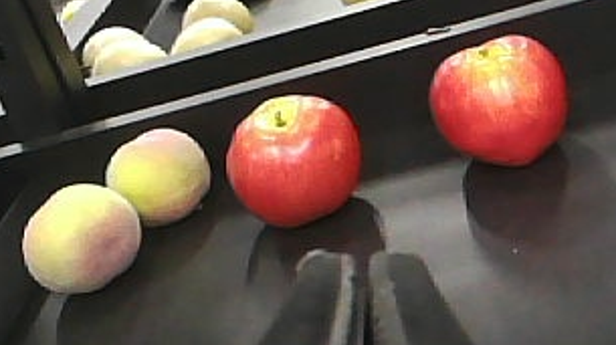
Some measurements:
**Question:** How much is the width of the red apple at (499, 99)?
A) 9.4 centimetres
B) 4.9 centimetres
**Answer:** A) 9.4 centimetres

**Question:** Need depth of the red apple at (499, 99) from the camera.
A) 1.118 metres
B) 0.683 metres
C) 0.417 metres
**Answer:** B) 0.683 metres

